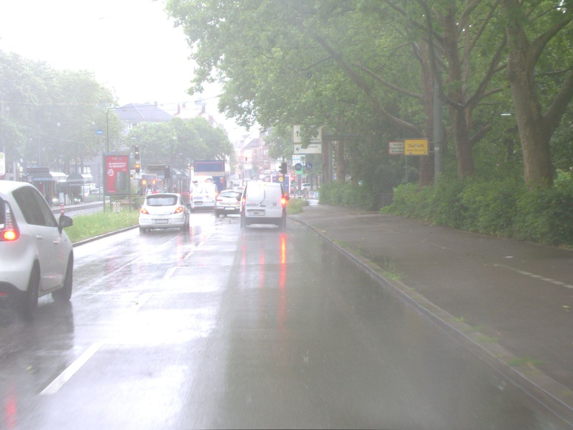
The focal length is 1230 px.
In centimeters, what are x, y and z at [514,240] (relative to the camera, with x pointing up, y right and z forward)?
(-65, 586, 3151)

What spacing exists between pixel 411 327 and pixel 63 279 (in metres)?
32.3

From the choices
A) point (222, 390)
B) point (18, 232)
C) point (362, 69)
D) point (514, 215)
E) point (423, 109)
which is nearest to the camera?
point (222, 390)

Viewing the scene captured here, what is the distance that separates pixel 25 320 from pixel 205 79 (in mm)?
37525

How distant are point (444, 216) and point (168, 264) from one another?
10149 mm

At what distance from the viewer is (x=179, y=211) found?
44.1m

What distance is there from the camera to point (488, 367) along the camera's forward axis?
11211 millimetres

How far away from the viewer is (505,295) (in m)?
16.7

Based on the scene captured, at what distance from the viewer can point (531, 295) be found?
16.5 metres

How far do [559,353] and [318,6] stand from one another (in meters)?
25.4

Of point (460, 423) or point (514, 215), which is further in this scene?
point (514, 215)

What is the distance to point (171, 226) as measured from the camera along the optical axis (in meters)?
43.9

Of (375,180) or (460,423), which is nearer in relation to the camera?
(460,423)

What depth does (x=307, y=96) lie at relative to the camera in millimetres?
59374

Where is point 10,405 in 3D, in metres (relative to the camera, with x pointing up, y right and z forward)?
(-2.04, -2.98, 13.26)

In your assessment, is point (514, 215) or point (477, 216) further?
point (477, 216)

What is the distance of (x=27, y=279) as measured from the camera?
13.4 metres

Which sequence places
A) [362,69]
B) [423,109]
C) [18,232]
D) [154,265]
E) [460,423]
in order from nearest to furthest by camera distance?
1. [460,423]
2. [18,232]
3. [154,265]
4. [362,69]
5. [423,109]

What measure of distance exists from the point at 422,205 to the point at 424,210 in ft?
1.23

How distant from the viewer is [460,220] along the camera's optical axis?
40.0 m

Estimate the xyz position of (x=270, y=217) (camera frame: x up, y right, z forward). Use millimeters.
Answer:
(-99, -597, 45868)

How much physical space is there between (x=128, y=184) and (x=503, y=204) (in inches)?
1122

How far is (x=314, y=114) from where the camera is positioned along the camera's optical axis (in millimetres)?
66785
